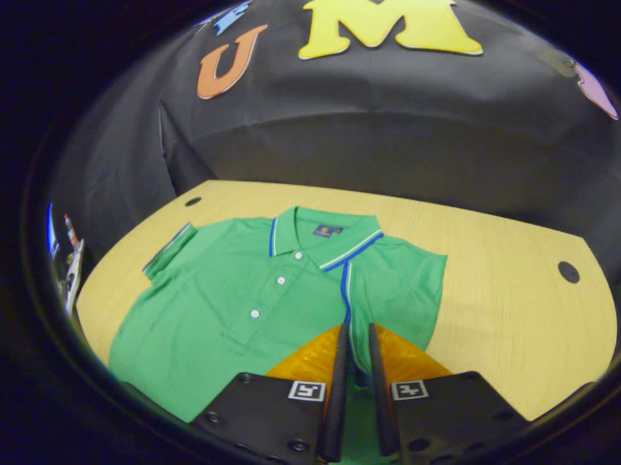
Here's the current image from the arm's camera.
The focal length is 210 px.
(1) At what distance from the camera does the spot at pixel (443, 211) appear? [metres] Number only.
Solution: 0.306
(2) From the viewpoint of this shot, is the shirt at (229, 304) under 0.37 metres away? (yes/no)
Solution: Yes.
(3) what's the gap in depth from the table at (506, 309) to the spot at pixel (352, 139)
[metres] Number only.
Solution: 0.208
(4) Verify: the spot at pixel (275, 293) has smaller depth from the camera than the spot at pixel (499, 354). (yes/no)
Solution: No.
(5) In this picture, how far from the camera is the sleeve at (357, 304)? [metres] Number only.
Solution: 0.183
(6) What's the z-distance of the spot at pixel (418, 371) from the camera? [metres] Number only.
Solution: 0.070
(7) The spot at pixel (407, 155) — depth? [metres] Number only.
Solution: 0.302
